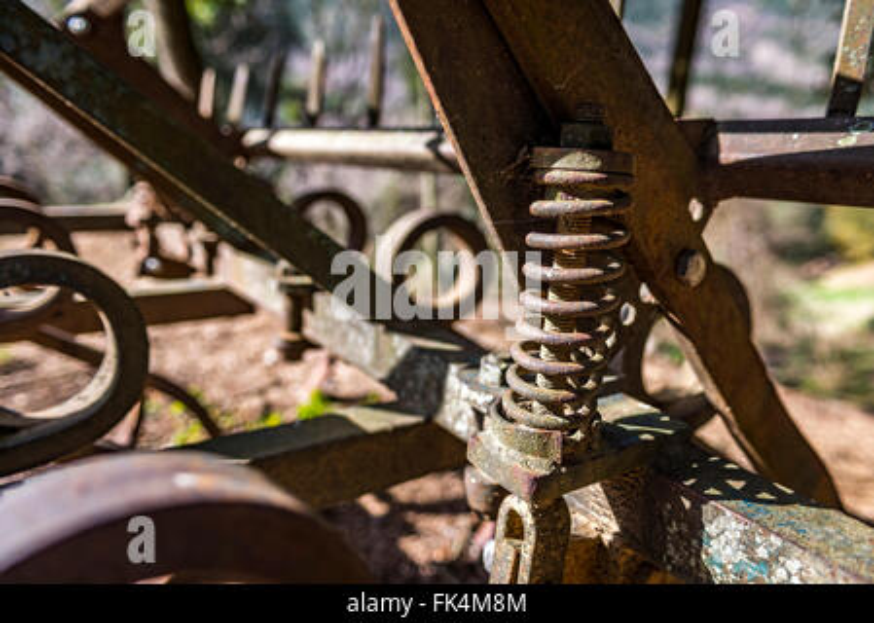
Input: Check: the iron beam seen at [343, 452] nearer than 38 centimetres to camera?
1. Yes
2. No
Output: 2.
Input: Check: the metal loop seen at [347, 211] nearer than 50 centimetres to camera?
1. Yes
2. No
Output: 2.
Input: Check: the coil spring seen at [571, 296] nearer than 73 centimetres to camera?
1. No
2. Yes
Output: 2.
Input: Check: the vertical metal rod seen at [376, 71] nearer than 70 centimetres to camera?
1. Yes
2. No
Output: 2.
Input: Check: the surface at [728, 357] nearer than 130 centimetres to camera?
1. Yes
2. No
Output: 1.
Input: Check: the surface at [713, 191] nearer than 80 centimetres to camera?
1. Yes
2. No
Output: 1.
